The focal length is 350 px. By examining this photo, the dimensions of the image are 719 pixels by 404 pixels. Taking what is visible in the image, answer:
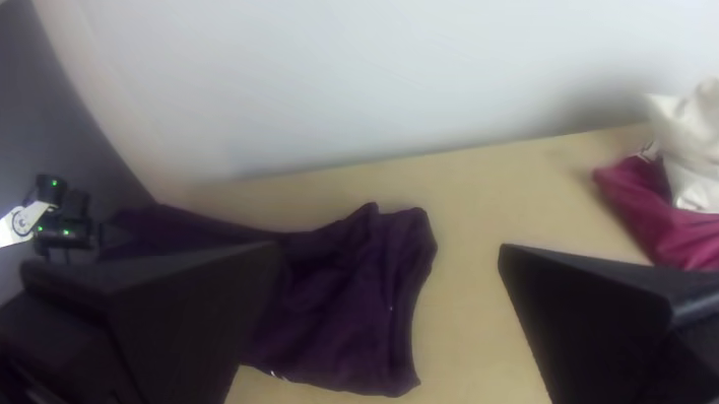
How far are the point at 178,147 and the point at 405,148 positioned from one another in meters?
0.836

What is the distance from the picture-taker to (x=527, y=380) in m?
0.251

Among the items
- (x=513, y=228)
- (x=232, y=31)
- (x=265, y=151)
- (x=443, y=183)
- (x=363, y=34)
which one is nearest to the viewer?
(x=513, y=228)

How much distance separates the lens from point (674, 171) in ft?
0.815

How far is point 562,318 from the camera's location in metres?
0.069

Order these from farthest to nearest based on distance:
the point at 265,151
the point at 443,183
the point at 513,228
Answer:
the point at 265,151
the point at 443,183
the point at 513,228

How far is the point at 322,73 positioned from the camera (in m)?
0.666

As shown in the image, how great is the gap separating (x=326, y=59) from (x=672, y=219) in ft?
2.042

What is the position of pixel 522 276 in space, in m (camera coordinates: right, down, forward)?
(0.045, 0.022, 0.089)

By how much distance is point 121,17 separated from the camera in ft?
2.428

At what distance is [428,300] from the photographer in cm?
36.8

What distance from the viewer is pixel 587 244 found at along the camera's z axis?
30.8cm

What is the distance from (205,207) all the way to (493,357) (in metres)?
0.788

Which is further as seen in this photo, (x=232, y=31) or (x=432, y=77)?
(x=232, y=31)

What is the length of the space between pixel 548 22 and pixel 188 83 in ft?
2.869

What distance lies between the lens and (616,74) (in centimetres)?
43.6

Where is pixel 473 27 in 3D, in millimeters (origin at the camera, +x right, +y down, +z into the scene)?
(181, -279, 489)

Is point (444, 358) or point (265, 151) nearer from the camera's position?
point (444, 358)

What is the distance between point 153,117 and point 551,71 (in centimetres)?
117.9

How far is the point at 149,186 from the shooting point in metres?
1.518

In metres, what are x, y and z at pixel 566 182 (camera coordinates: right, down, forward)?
(0.256, -0.020, 0.379)

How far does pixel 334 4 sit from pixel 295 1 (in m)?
0.082

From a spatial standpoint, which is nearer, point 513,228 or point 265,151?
point 513,228
